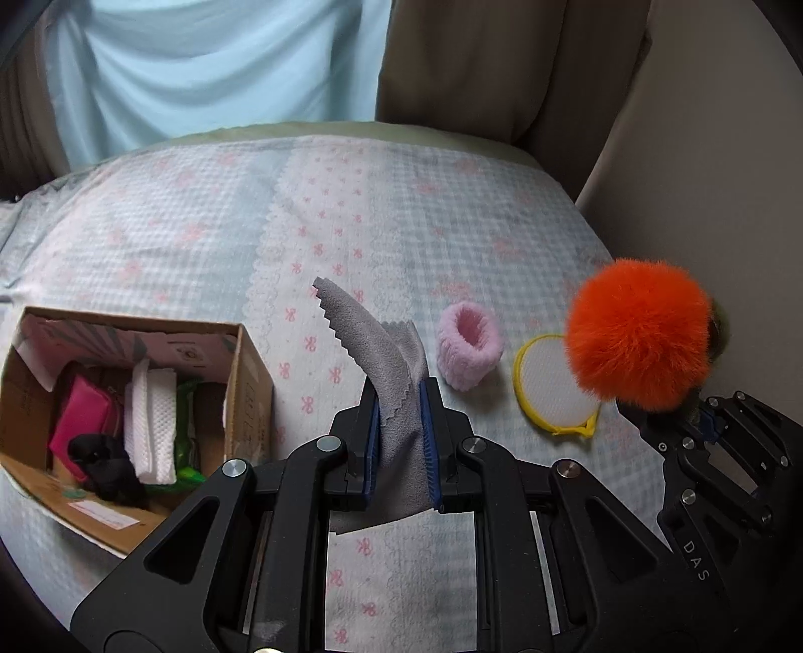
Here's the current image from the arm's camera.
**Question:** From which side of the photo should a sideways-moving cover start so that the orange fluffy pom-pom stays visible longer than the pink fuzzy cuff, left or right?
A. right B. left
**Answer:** B

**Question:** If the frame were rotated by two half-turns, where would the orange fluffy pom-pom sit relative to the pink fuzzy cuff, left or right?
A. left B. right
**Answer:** B

